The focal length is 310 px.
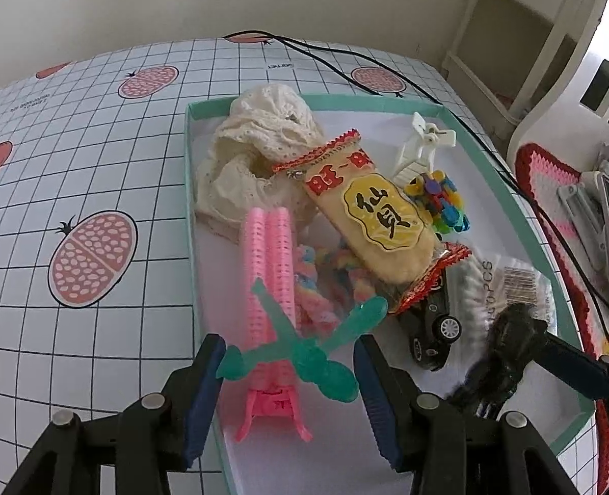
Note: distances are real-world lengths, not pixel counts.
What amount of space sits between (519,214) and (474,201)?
0.042 meters

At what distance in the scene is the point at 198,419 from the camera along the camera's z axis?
2.87 inches

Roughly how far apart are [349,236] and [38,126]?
0.325 metres

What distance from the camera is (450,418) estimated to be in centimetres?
6.7

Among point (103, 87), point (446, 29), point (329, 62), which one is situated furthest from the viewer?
point (446, 29)

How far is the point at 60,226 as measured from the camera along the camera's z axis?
0.549 ft

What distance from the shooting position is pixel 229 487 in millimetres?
93

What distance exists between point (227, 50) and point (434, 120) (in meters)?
0.247

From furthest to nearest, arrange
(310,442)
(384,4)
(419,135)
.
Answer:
(384,4), (419,135), (310,442)

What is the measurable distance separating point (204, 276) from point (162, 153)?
113 mm

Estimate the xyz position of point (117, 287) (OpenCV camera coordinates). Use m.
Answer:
(-0.105, 0.022, 0.154)

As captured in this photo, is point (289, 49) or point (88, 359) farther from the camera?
point (289, 49)

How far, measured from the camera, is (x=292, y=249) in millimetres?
143

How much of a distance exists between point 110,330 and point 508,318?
0.204m

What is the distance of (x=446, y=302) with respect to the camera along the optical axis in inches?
5.54

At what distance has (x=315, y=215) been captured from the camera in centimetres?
16.7

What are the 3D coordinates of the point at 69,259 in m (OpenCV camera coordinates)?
(-0.147, 0.006, 0.157)

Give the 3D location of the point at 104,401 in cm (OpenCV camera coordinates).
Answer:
(-10.0, 7.7, 12.1)

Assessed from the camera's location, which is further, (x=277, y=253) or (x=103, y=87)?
(x=103, y=87)

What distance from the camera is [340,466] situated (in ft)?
0.404

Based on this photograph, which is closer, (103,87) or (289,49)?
(103,87)

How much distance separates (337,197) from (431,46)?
48.7cm

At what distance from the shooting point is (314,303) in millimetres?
137
